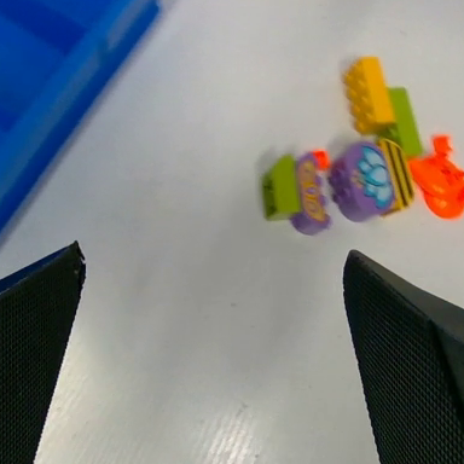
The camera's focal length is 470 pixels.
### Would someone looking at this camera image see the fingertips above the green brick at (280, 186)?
No.

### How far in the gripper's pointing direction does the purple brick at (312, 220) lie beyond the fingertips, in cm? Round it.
~15 cm.

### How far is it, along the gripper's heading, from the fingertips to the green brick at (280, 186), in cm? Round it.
~17 cm.

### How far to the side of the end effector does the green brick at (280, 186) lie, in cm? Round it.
Right 4 cm.

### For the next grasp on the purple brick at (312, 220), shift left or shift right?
Right.

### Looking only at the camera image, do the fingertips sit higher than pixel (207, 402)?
Yes.

